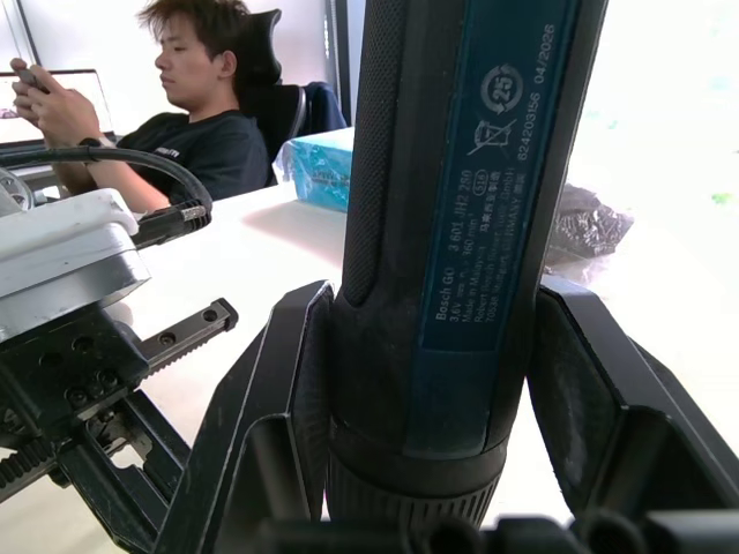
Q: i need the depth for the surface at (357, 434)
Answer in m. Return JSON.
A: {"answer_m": 0.081}
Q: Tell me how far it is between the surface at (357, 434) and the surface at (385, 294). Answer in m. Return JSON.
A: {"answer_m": 0.028}
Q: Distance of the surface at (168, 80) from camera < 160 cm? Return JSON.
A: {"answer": true}
